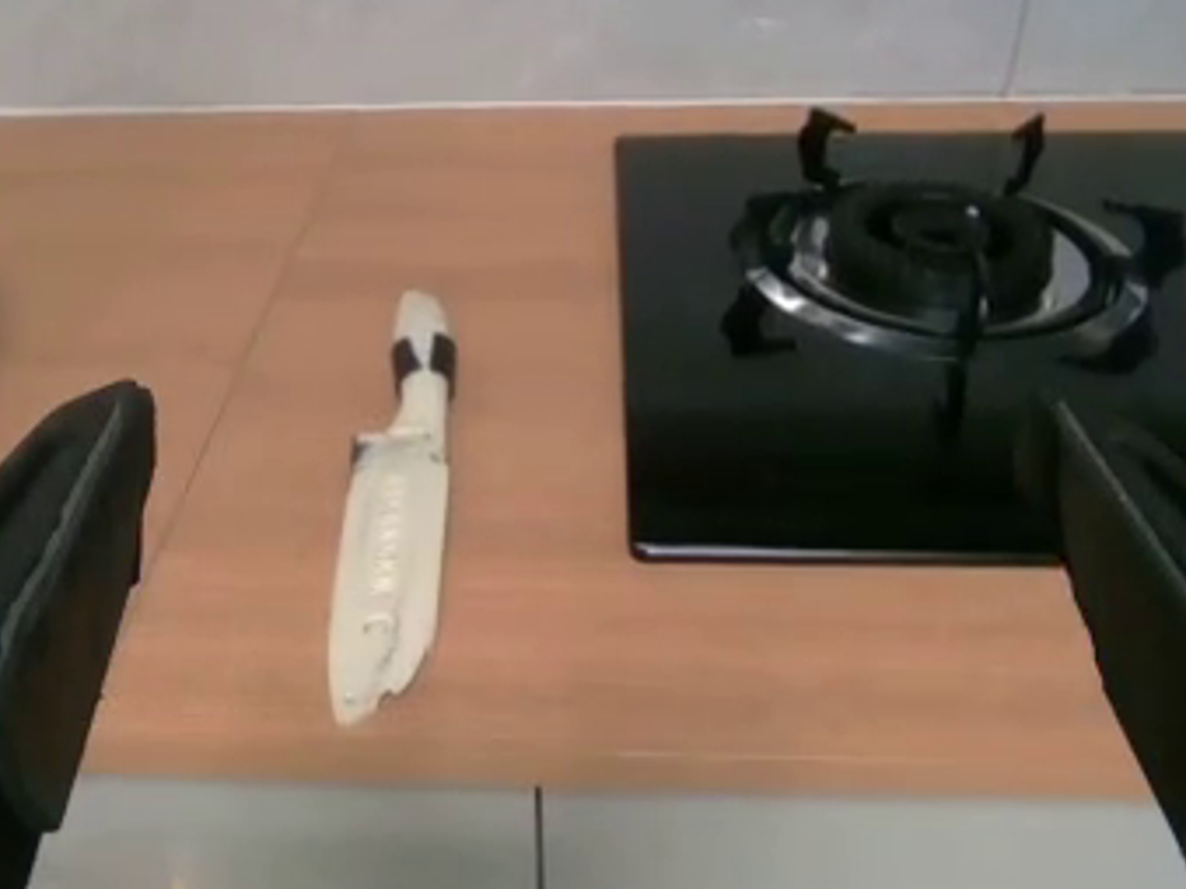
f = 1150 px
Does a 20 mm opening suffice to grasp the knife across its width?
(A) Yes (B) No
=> B
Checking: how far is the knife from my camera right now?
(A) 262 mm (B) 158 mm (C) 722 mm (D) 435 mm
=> D
